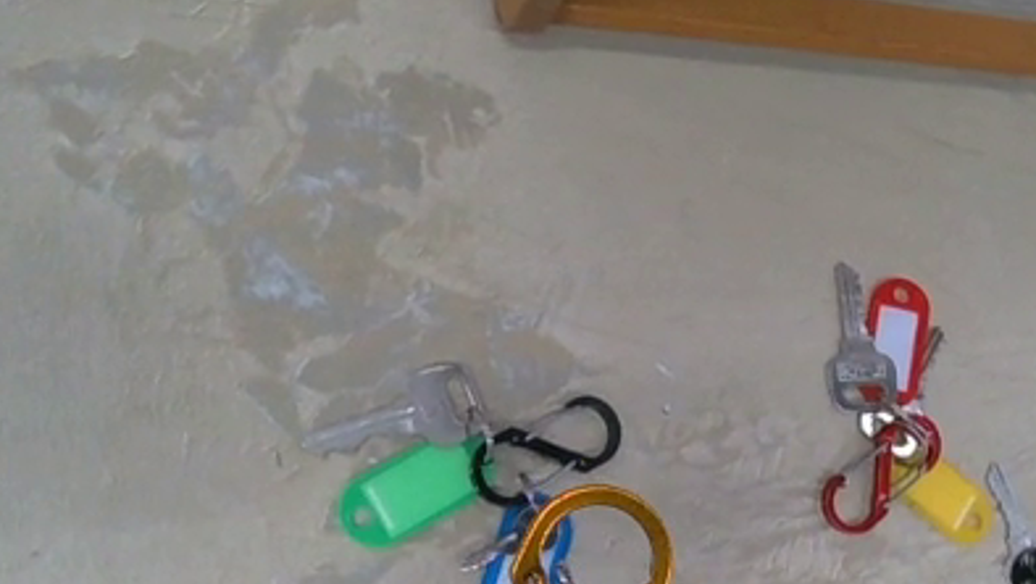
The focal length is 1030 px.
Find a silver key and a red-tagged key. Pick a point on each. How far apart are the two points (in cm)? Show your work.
Silver key: pixel (861, 369), depth ≈ 36.0 cm
Red-tagged key: pixel (897, 319), depth ≈ 36.7 cm
Offset in the image plane ≈ 2.4 cm
Depth offset = 36.7 − 36.0 = 0.7 cm
Total distance = √(offset in the image plane² + depth offset²) = √(2.4² + 0.7²) = 2.5 cm
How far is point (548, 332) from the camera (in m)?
0.322
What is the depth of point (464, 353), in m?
0.311
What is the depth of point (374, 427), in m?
0.298
